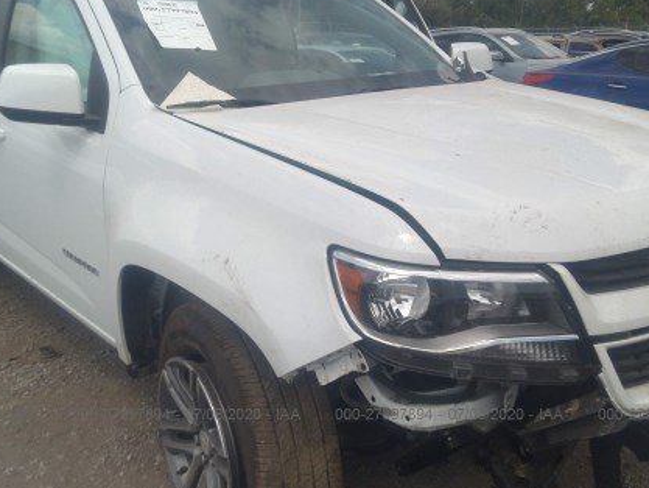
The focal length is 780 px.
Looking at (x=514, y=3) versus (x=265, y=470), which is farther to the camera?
(x=514, y=3)

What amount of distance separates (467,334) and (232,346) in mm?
663

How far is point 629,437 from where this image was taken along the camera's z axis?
2.31 m

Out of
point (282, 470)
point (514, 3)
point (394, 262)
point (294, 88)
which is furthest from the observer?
point (514, 3)

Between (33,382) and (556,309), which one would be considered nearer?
(556,309)

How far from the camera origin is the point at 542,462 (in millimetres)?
2207

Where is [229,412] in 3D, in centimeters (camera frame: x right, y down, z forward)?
(-26, 46, 213)

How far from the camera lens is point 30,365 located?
3714 mm

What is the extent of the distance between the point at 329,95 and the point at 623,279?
133 centimetres

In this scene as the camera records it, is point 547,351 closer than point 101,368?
Yes

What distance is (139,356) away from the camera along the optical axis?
276 cm

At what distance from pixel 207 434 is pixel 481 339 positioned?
1.00m

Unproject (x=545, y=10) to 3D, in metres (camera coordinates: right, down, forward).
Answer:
(11.26, -11.89, 39.29)

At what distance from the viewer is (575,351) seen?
177 centimetres

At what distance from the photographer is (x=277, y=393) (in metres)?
2.01

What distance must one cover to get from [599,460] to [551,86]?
271 inches

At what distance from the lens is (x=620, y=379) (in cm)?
186

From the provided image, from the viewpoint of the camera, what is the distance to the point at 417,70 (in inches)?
130

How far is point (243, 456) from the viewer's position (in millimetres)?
2152

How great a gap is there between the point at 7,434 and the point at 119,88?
152 cm

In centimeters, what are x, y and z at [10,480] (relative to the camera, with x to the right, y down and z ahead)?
(-114, 86, 284)

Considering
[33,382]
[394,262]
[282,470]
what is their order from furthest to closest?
[33,382] > [282,470] > [394,262]

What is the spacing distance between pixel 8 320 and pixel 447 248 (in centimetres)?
321
